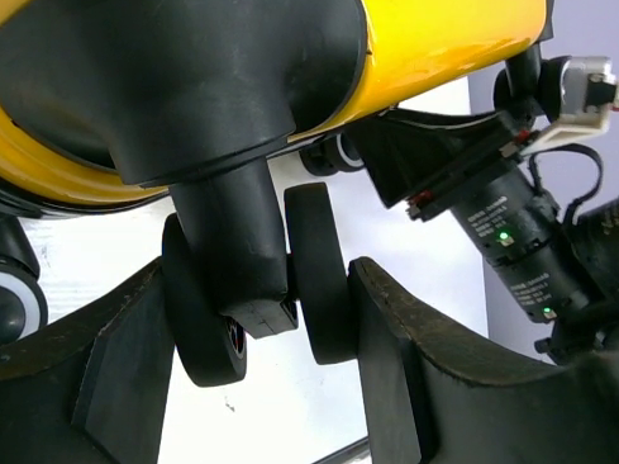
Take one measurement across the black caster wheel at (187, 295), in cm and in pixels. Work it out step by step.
Real size: about 3.9 cm
Endpoints: (162, 245), (230, 382)
Size in pixels = sqrt((230 - 162)^2 + (382 - 245)^2) = 153 px
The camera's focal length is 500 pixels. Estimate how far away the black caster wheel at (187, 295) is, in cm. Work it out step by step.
Depth = focal length * real size / size in pixels = 500 * 3.9 / 153 = 12.7 cm
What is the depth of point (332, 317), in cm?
12.2
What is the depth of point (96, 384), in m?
0.082
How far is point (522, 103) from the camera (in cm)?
32.0
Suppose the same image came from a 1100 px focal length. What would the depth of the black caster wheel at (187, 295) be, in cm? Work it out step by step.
Depth = focal length * real size / size in pixels = 1100 * 3.9 / 153 = 28.0 cm
